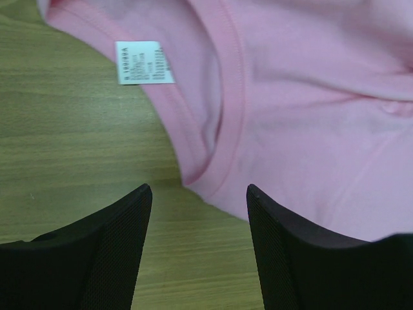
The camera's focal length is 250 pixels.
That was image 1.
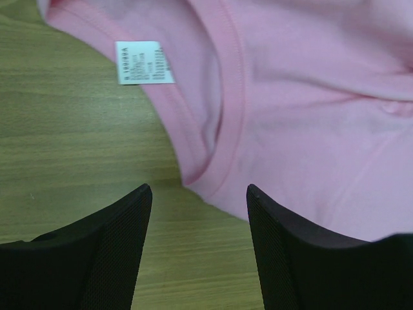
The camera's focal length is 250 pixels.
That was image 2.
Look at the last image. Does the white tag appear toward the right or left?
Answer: left
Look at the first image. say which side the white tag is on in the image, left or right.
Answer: left
